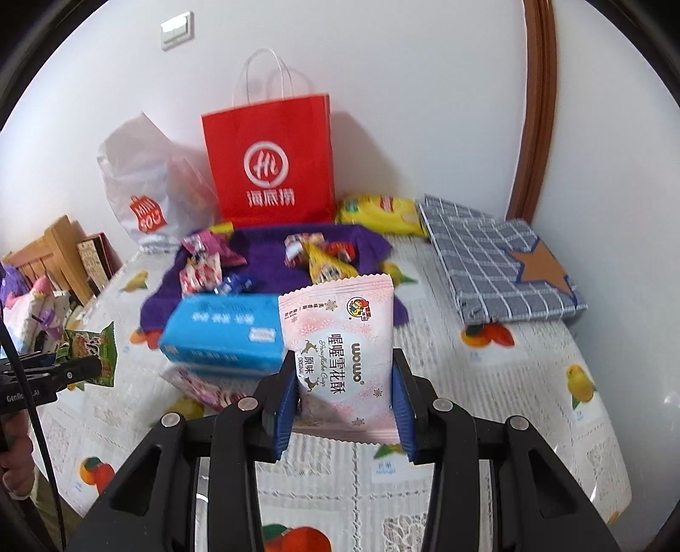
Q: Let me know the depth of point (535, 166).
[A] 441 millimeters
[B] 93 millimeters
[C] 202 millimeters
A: A
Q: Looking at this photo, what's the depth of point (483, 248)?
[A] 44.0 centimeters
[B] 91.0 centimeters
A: A
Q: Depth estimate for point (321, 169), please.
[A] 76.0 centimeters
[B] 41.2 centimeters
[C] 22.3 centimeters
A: B
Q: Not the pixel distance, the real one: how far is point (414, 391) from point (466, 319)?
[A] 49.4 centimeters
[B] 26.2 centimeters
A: B
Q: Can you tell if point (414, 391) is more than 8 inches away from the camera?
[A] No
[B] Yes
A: A
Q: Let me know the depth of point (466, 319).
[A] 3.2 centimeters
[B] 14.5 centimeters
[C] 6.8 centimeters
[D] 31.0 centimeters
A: D
